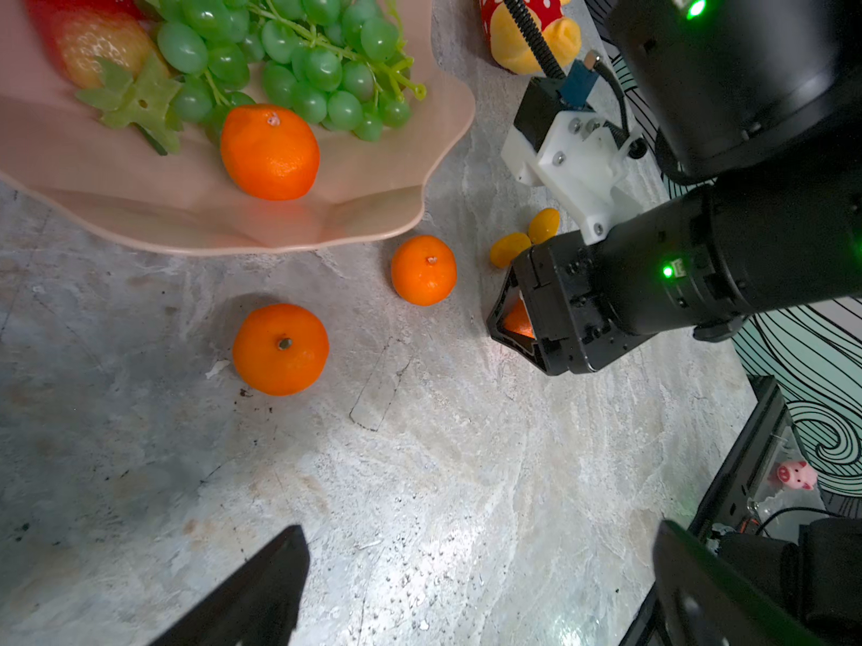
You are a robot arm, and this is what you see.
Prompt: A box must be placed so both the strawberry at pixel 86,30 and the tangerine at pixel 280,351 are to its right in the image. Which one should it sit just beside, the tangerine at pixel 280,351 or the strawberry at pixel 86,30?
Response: The strawberry.

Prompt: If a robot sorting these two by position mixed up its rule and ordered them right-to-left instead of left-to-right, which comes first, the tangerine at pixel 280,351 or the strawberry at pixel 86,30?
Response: The tangerine.

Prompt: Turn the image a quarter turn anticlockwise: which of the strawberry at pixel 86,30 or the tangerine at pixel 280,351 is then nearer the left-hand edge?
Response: The strawberry.

